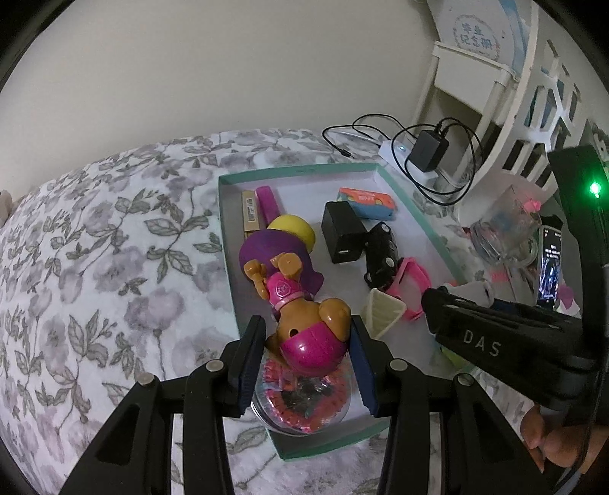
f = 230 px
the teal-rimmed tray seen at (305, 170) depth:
11.4 inches
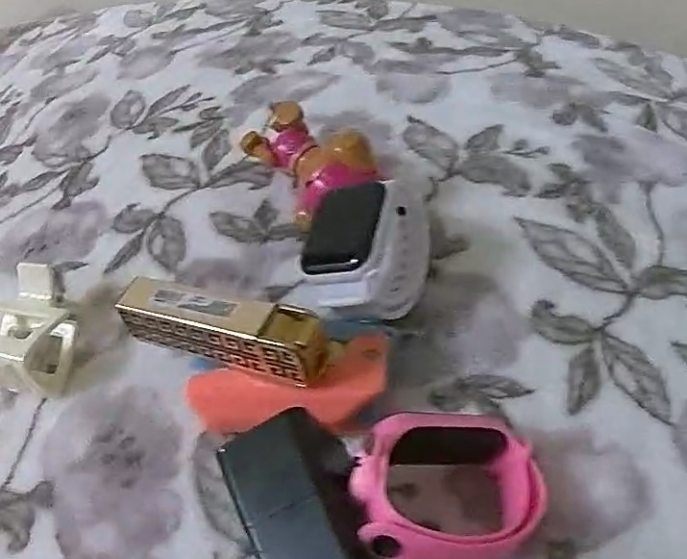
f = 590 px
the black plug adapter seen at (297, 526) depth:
5.5 inches
